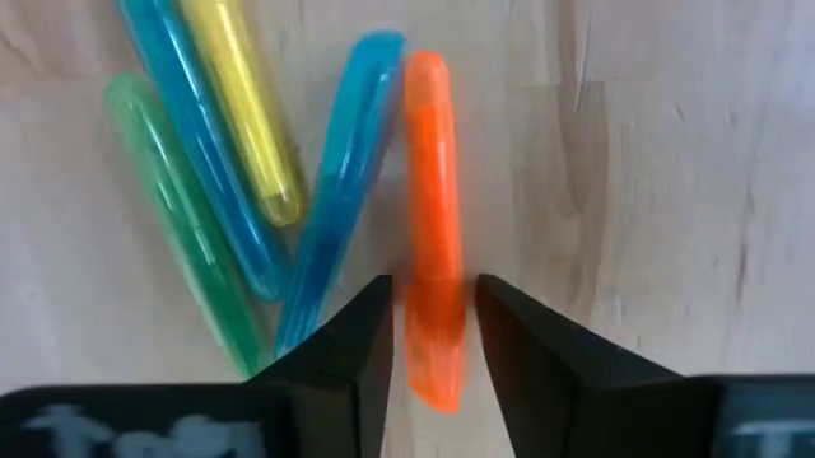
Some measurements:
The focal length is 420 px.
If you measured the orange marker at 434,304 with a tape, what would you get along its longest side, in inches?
About 3.4 inches, I think.

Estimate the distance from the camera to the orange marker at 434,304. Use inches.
3.9 inches from the camera.

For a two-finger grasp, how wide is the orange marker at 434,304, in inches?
About 0.4 inches across.

